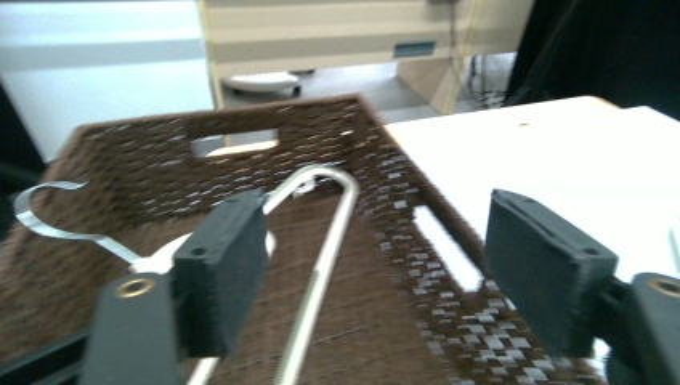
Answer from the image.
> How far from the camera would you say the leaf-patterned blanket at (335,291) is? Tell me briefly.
I can't spot any leaf-patterned blanket.
> I'd like the distance from the camera to the basket at (162,153). Answer in a sentence.
From where the picture was taken, the basket at (162,153) is about 32.7 cm away.
